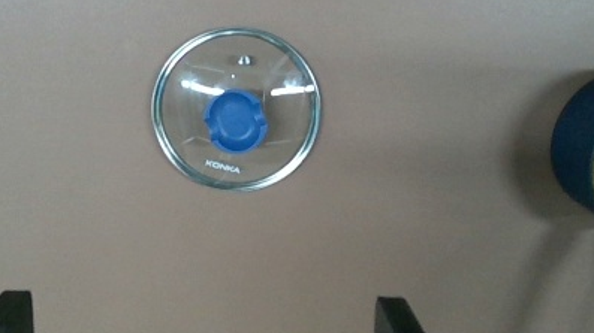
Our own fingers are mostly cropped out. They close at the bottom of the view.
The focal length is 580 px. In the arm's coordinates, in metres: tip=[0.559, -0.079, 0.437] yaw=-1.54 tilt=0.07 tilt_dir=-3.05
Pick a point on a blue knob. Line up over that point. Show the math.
Blue knob: at (234, 118)
Where the gripper would land: (228, 113)
Error right in the picture ~ 0.005 m
Error up in the picture ~ -0.005 m
Picture right, in the arm's axes = (cos(yaw), sin(yaw)) = (cos(-1.54), sin(-1.54)) = (0.031, -1.000)
Picture up, in the arm's axes = (-sin(yaw), cos(yaw)) = (1.000, 0.031)
Move = error right * picture right + error up * picture up = 0.005 * (0.031, -1.000) + (-0.005) * (1.000, 0.031) = (-0.005, -0.005) m
New position = tip + move = (0.559, -0.079) + (-0.005, -0.005) = (0.554, -0.084) m
Length of the move = sqrt((-0.005)**2 + (-0.005)**2) = 0.007 m
Lined up before the move (within 0.02 m)? 0.007 < 0.02, so yes
